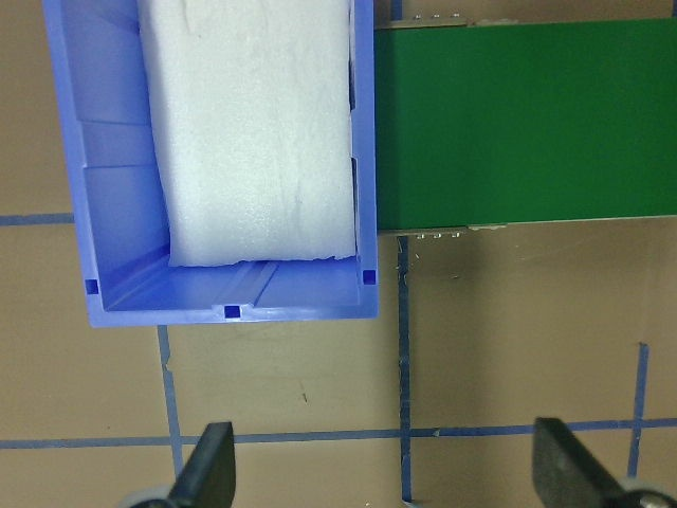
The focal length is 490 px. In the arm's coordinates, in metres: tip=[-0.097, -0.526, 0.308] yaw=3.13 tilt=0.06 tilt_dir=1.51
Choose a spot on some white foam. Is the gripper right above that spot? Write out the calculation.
White foam: at (248, 74)
Going straight down, the gripper lands at: (362, 296)
Offset right in the image ≈ -0.089 m
Offset up in the image ≈ 0.165 m
Image right, in the arm's axes = (cos(yaw), sin(yaw)) = (cos(3.13), sin(3.13)) = (-1.000, 0.012)
Image up, in the arm's axes = (-sin(yaw), cos(yaw)) = (-0.012, -1.000)
Move = offset right × image right + offset up × image up = -0.089 × (-1.000, 0.012) + 0.165 × (-0.012, -1.000) = (0.087, -0.166) m
Target = tip + move = (-0.097, -0.526) + (0.087, -0.166) = (-0.010, -0.692) m
Distance to move = √(0.087² + (-0.166)²) = 0.187 m
Lined up (within 0.02 m)? 0.187 ≥ 0.02, so no
